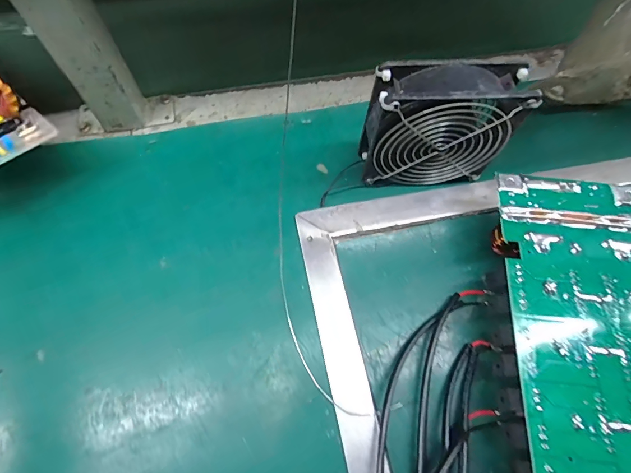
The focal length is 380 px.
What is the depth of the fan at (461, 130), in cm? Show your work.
Edges: (369, 102), (542, 101)
Real span ~ 15.5 cm
Span in pixels = sqrt((542 - 369)**2 + (102 - 101)**2) = 173 px
Distance = focal length * real span / span in pixels = 380 * 15.5 / 173 = 34.0 cm
